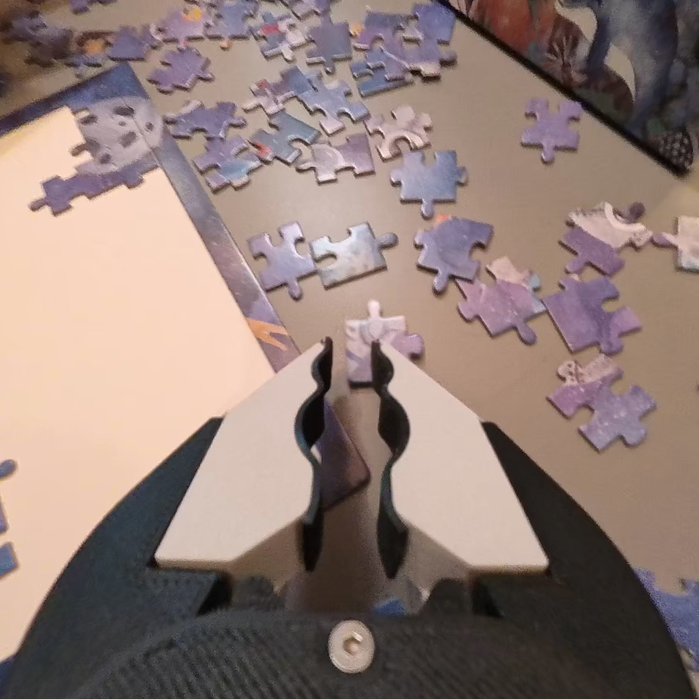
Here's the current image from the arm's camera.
Question: Estimate the distance from the camera to the spot at pixel (430, 45).
Answer: 240 millimetres

Question: How far is the spot at pixel (601, 276) from me, looking through this camera?
Answer: 173 millimetres

Question: Not the pixel distance, the real one: how far is the spot at pixel (110, 270) from the spot at pixel (609, 233)?
Answer: 241 millimetres

Question: What's the distance from my viewpoint to the spot at pixel (609, 233)?
Answer: 181 millimetres

Question: Which is the closer of the two, the spot at pixel (70, 444) or the spot at pixel (110, 270)?
Answer: the spot at pixel (70, 444)

Question: Please give distance of the spot at pixel (577, 187) from the spot at pixel (601, 276).
Answer: 50 millimetres

